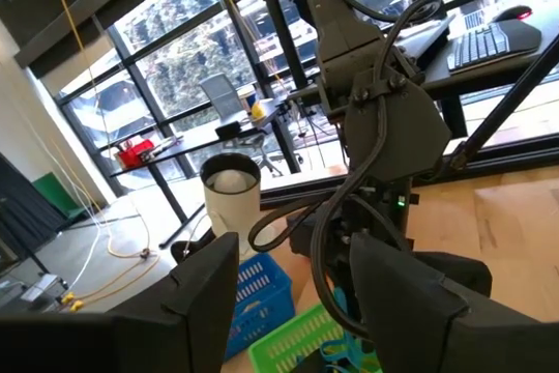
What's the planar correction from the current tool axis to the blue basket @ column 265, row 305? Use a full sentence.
The sideways and vertical offset from the gripper's axis to the blue basket @ column 265, row 305 is 8 mm left and 238 mm down.
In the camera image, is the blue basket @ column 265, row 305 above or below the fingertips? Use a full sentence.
The blue basket @ column 265, row 305 appears below the fingertips in the camera image.
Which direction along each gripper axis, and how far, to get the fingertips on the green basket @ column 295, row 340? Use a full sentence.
The hand-frame displacement from the fingertips to the green basket @ column 295, row 340 is 26 mm right, 234 mm down and 202 mm forward.
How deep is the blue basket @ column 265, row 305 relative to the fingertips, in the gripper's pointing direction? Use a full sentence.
Along the gripper's pointing direction, the blue basket @ column 265, row 305 lies ahead of the fingertips by 266 mm.
